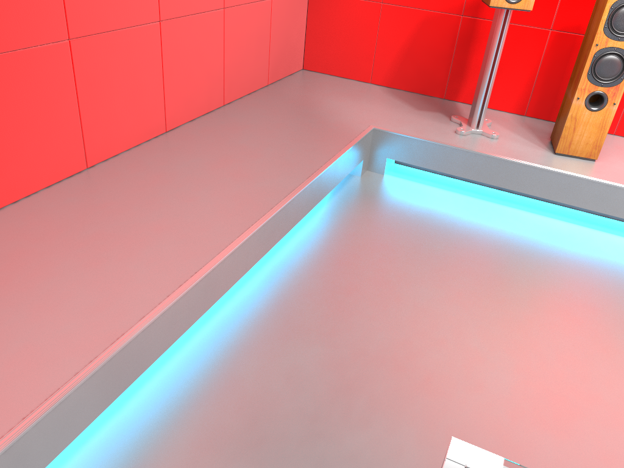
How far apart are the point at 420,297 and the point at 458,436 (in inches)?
24.6

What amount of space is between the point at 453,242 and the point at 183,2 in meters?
1.61

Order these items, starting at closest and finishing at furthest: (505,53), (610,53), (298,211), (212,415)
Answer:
1. (212,415)
2. (298,211)
3. (610,53)
4. (505,53)

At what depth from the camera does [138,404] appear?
1513 millimetres

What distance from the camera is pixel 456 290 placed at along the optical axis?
83.1 inches

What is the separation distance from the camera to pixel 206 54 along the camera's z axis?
268cm

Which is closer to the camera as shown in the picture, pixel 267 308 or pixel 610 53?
pixel 267 308

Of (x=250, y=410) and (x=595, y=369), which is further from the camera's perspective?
(x=595, y=369)

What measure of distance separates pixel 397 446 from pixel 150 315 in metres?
0.76

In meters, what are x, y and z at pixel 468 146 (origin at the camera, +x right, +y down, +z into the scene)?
(0.80, -0.45, 2.76)

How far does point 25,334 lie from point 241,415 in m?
0.60

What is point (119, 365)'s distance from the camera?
137 centimetres

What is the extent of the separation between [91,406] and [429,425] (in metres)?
0.91

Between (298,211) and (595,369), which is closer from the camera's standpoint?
(595,369)

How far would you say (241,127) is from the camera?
2.71 meters

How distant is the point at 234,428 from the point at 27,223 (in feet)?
3.22

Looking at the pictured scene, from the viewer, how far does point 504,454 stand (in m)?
1.48

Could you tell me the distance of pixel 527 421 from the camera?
1583mm

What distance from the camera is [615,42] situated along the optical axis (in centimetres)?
245

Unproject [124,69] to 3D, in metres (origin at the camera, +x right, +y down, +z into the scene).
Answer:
(-0.76, -0.67, 2.20)

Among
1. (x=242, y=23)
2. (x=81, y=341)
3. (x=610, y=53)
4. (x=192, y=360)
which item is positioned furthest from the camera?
(x=242, y=23)

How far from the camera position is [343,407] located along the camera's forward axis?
5.14ft

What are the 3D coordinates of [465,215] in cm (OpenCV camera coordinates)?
(75, -9, 265)
